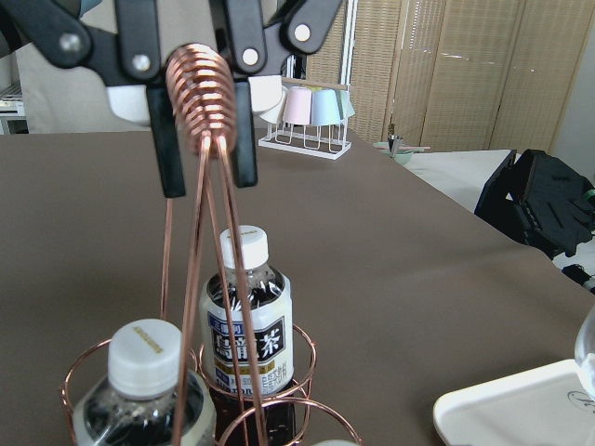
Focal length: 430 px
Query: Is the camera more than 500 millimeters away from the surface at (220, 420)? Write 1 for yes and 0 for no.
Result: 0
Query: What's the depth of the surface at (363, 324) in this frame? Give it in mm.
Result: 529 millimeters.
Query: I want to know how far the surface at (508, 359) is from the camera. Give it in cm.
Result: 48.9 centimeters.
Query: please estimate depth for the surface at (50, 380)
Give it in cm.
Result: 42.6 centimeters.
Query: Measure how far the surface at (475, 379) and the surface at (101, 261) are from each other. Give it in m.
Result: 0.513 meters.
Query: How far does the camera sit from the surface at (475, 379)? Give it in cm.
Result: 45.8 centimeters.
